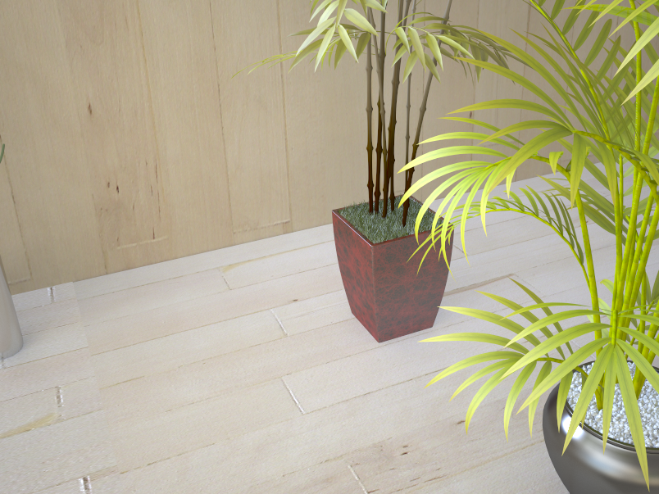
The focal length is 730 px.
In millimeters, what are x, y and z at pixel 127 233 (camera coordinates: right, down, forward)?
(-543, -38, 1946)

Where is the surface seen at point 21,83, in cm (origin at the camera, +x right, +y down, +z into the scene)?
(-73, -39, 168)

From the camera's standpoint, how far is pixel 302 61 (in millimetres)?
1946

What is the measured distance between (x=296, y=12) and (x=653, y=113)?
1204 millimetres

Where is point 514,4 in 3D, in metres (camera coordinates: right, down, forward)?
(0.56, -0.73, 2.15)

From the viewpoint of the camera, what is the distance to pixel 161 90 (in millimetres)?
1820

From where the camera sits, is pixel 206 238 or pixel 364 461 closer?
pixel 364 461

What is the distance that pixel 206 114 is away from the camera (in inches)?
74.7

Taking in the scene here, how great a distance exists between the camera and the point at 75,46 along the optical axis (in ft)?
5.55

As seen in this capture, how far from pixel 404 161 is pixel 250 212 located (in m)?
0.51

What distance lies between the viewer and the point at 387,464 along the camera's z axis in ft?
4.36

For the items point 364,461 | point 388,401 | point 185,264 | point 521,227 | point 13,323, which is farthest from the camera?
point 521,227

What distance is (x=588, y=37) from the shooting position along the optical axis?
2.32 metres

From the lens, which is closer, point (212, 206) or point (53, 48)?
point (53, 48)

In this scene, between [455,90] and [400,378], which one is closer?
[400,378]

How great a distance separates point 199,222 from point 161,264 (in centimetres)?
16

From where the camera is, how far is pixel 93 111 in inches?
69.7

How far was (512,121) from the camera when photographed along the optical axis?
2333 millimetres

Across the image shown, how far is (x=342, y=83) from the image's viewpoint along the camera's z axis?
2.02m

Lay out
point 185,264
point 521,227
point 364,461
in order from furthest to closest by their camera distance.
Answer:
1. point 521,227
2. point 185,264
3. point 364,461

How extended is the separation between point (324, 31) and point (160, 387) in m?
0.80

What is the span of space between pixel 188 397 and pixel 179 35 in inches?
34.8

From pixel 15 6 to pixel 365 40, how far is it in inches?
32.6
